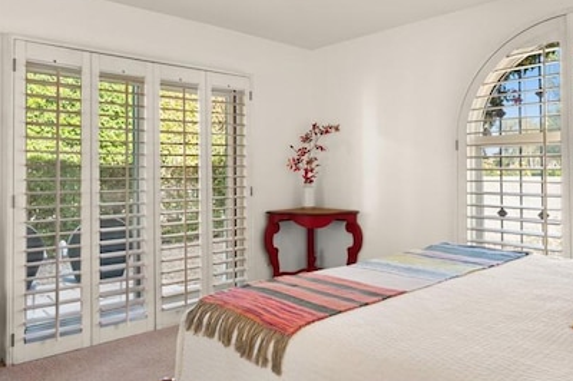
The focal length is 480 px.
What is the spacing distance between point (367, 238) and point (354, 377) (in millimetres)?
3129

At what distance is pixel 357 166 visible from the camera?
14.6ft

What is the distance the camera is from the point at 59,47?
3.15 metres

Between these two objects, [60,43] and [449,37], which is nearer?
[60,43]

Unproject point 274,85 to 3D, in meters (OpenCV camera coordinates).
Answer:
(-0.11, -1.00, 4.48)

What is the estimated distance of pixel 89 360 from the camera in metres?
3.09

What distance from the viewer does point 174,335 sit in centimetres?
355

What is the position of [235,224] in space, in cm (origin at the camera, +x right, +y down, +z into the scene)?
(-44, 29, 415)

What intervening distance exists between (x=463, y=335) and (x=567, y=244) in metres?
2.17

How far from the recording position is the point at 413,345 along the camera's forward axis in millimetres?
1350

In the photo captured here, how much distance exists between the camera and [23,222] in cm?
300

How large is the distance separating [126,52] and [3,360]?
7.20 ft

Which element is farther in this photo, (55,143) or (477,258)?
(55,143)

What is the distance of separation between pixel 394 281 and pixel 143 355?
1.89 m

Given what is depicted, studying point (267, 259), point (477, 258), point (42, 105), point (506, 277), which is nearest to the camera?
point (506, 277)

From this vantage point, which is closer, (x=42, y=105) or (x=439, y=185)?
(x=42, y=105)

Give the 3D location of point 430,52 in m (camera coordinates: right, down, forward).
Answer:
(1.18, -1.13, 3.83)

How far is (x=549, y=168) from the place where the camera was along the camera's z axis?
3200 millimetres

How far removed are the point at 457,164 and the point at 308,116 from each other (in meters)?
1.65

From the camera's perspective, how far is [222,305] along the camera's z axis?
1.79 meters

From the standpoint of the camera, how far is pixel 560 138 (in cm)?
314

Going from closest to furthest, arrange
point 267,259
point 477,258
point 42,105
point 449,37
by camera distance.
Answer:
point 477,258 < point 42,105 < point 449,37 < point 267,259

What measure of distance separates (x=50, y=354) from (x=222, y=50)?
2635 mm
